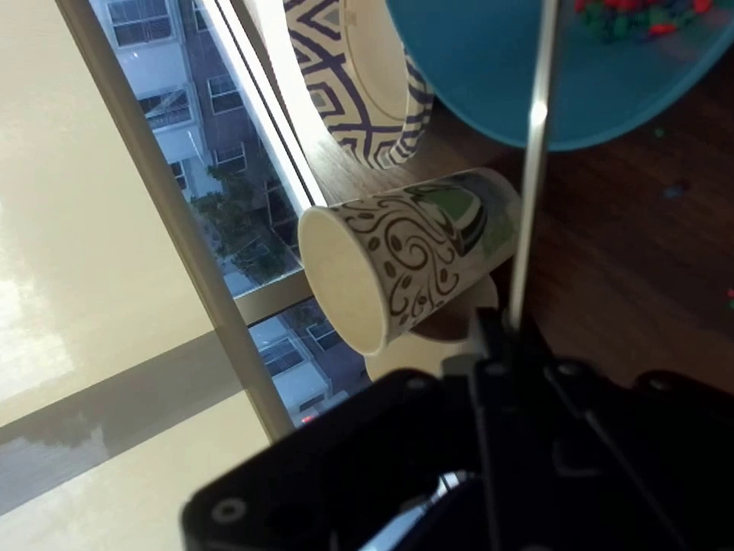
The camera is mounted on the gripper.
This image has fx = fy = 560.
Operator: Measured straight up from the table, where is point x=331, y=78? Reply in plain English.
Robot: Its height is 2.3 cm.
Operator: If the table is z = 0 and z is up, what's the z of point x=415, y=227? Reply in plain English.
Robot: It's 7.6 cm up.
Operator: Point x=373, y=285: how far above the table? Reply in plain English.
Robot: Its height is 11.1 cm.
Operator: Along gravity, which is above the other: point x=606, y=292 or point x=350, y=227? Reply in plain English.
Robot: Point x=350, y=227 is higher.
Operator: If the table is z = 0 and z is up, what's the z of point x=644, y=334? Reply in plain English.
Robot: It's 0.0 cm up.
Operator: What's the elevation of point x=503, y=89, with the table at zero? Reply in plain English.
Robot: Its height is 4.1 cm.
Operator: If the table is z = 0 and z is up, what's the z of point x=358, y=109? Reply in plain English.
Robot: Its height is 1.8 cm.
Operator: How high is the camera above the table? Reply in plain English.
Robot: The camera is at 22.3 cm.
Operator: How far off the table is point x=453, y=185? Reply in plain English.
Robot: Its height is 3.4 cm.
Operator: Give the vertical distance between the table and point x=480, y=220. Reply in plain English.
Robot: Its height is 3.5 cm.
